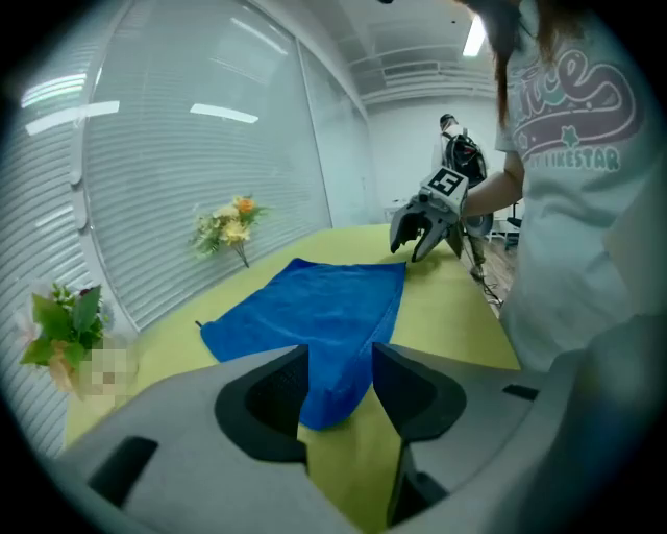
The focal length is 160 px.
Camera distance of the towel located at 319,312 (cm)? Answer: 23 cm.
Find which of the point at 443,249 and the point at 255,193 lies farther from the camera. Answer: The point at 255,193.
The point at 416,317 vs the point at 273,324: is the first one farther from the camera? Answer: No.
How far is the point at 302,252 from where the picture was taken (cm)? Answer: 53 cm.
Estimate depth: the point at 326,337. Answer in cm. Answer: 18 cm.
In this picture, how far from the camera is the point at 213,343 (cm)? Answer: 18 cm.
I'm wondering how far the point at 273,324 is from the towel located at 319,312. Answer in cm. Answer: 7 cm.
